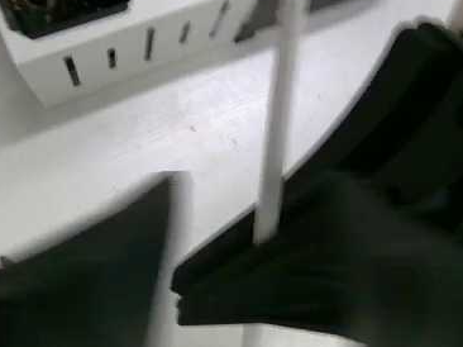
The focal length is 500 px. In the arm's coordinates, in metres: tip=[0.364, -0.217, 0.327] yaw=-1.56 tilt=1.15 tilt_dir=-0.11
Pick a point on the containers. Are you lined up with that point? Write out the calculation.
Containers: pixel (105, 39)
Going straight down, the gripper lands at: (172, 229)
Error right in the image ≈ -0.061 m
Error up in the image ≈ 0.124 m
Image right, in the arm's axes = (cos(yaw), sin(yaw)) = (cos(-1.56), sin(-1.56)) = (0.011, -1.000)
Image up, in the arm's axes = (-sin(yaw), cos(yaw)) = (1.000, 0.011)
Move = error right * image right + error up * image up = -0.061 * (0.011, -1.000) + 0.124 * (1.000, 0.011) = (0.123, 0.062) m
Target = tip + move = (0.364, -0.217) + (0.123, 0.062) = (0.487, -0.155) m
Distance to move = sqrt(0.123^2 + 0.062^2) = 0.138 m
Lined up (within 0.02 m)? 0.138 >= 0.02, so no
